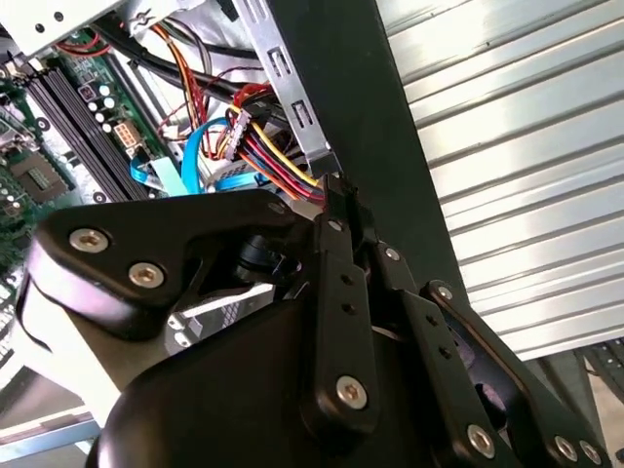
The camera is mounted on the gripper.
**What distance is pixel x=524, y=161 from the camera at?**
34.8 cm

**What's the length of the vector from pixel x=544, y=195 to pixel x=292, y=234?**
33.8 cm

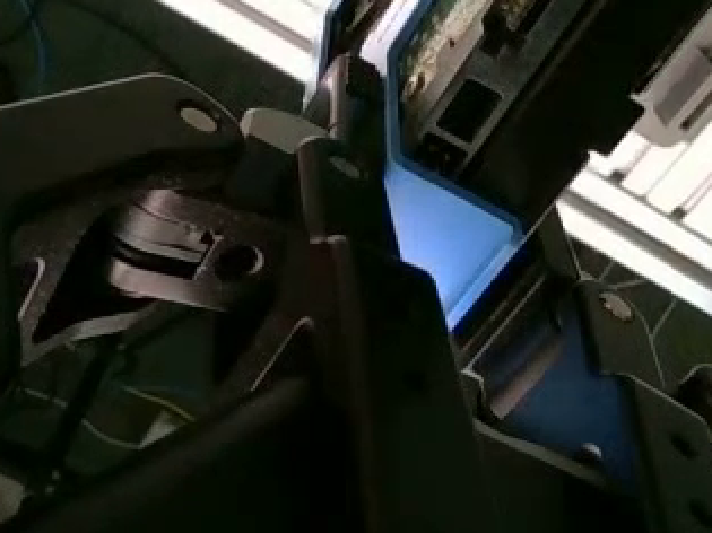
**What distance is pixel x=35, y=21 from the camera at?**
128.5 cm

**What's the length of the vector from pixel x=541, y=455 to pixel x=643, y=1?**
6.4 cm

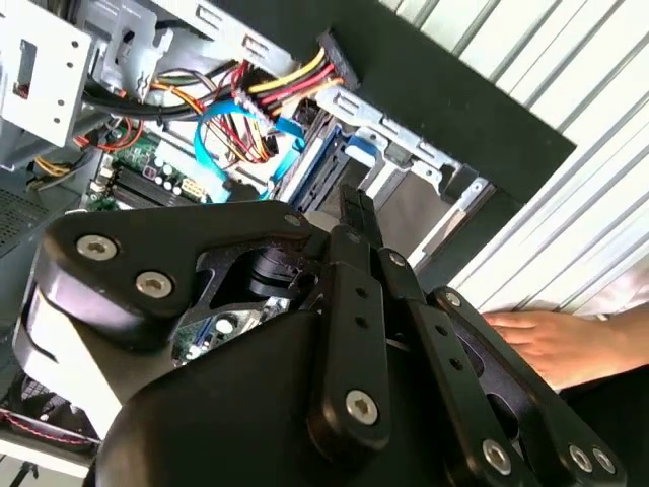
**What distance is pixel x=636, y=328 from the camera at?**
40.6 cm

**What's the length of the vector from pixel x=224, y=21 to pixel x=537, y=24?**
26.9 cm

